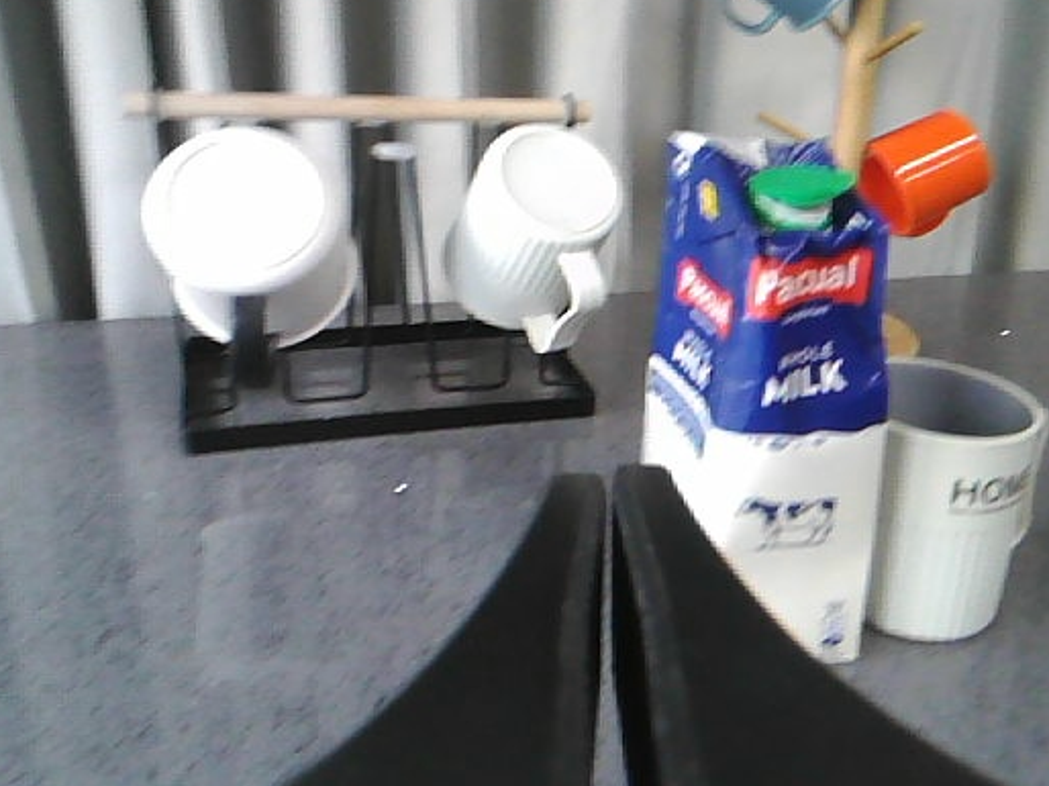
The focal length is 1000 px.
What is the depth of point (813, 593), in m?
0.38
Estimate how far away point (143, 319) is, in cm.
67.1
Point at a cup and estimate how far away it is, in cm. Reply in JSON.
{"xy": [925, 578], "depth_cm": 39.8}
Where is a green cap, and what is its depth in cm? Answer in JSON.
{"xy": [794, 197], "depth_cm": 32.6}
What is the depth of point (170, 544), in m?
0.44
